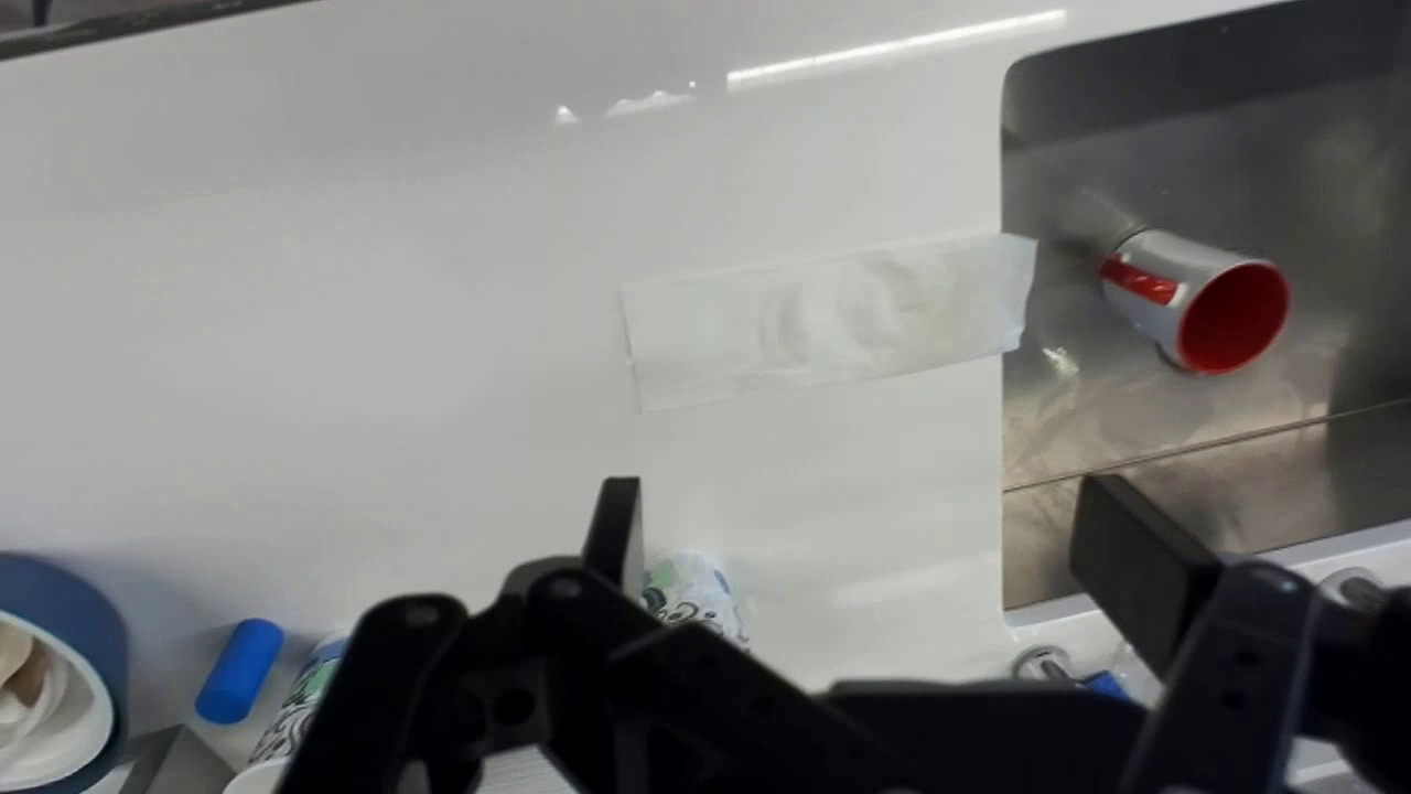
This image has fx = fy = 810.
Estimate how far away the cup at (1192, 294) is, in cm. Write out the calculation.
Real size ~ 9.3 cm
Edge pixels: (1173, 361), (1207, 246)
Apparent size = sqrt((1207 - 1173)**2 + (361 - 246)**2) = 120 px
Depth = focal length * real size / apparent size = 810 * 9.3 / 120 = 62.8 cm
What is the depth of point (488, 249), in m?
0.428
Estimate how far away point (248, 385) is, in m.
0.447
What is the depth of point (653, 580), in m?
0.511
